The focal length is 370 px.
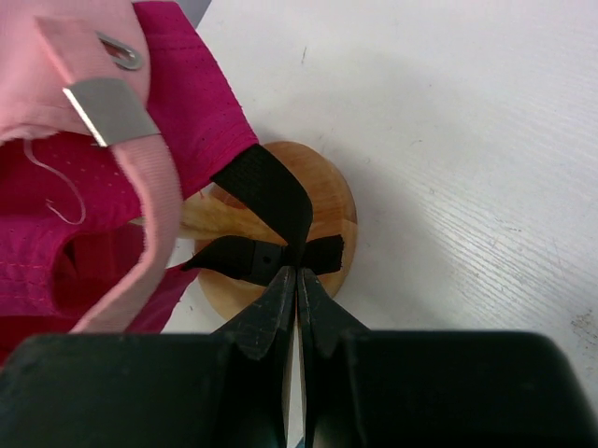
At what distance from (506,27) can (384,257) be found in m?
0.171

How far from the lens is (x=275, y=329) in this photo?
83 mm

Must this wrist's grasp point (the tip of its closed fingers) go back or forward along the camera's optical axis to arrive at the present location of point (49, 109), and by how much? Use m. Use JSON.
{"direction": "back", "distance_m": 0.043}

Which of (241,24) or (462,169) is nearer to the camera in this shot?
(462,169)

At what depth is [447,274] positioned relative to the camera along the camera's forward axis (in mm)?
228

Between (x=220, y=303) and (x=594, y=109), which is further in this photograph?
(x=220, y=303)

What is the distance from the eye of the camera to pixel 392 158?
265 millimetres

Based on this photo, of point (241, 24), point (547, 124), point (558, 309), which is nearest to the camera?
point (558, 309)

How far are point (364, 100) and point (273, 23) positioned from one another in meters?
0.154

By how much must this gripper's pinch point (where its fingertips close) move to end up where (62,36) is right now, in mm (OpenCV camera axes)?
(-64, -72, -45)

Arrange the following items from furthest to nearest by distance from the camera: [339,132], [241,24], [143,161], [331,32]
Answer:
[241,24] > [331,32] > [339,132] > [143,161]

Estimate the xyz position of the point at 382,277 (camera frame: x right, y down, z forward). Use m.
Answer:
(0.058, 0.038, 0.251)

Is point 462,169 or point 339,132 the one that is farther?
point 339,132

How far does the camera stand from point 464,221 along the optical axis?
0.229 meters

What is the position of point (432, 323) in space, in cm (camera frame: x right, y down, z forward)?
(8.4, 6.2, 22.7)

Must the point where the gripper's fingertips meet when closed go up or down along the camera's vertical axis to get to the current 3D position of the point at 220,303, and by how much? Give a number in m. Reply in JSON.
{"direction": "down", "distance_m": 0.048}

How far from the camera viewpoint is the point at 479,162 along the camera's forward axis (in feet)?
0.757

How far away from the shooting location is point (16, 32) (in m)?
0.108

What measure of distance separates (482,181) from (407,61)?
0.366 feet

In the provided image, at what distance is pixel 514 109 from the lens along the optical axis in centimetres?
22.5

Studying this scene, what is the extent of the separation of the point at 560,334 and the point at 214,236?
20.8 centimetres

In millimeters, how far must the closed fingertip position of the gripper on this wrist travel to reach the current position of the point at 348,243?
116

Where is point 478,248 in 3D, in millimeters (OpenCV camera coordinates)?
(110, 16, 221)

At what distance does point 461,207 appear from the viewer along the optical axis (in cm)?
23.2

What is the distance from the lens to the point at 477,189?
0.748 feet

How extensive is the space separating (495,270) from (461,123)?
9.8 cm

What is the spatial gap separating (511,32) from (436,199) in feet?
0.388
